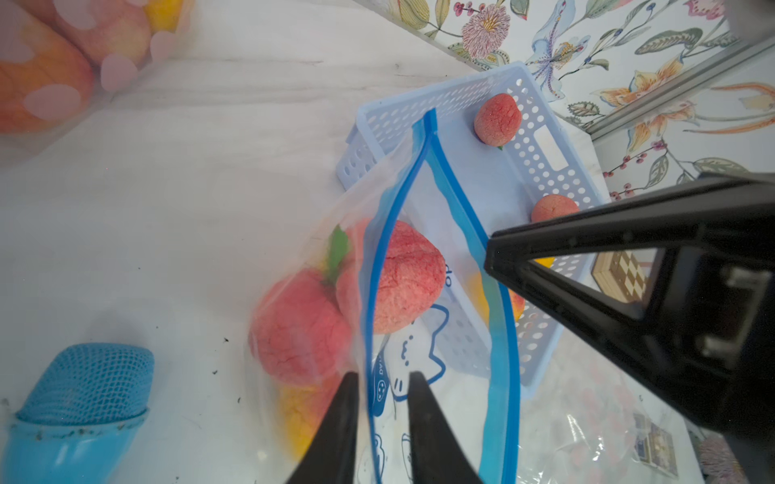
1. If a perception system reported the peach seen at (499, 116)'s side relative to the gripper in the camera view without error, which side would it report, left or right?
right
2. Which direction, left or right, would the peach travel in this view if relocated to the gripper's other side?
left
